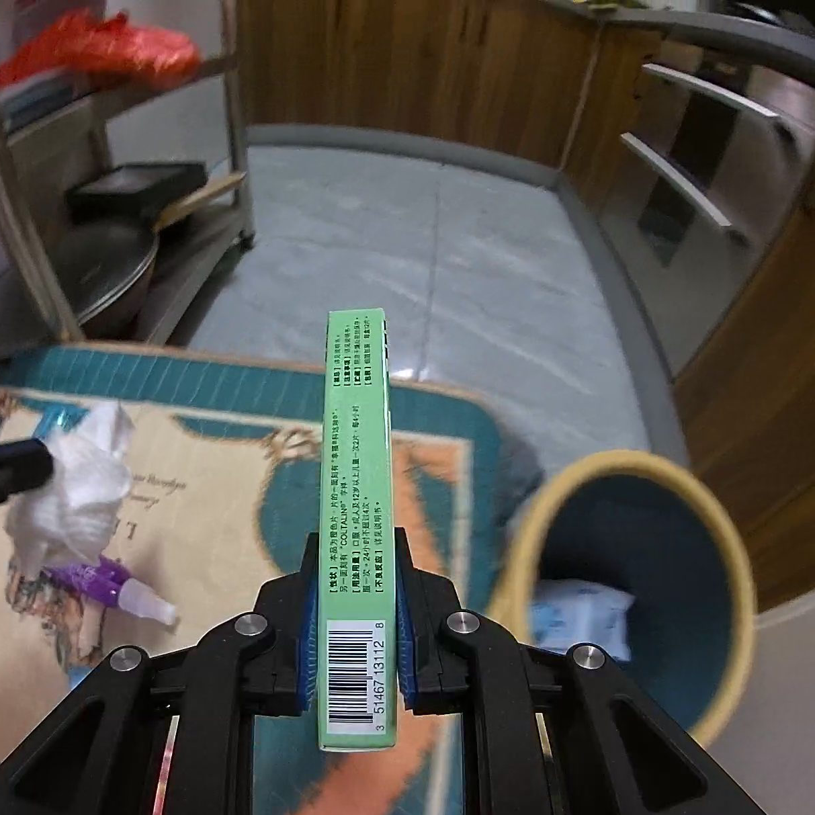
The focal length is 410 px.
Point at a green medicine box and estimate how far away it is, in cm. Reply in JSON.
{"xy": [357, 471], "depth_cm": 10.6}
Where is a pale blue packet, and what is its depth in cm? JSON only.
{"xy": [580, 615], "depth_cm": 37.0}
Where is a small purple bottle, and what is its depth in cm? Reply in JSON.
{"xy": [117, 583], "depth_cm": 22.4}
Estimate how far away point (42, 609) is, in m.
0.22
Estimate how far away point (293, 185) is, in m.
1.05
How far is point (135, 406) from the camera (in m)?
0.32
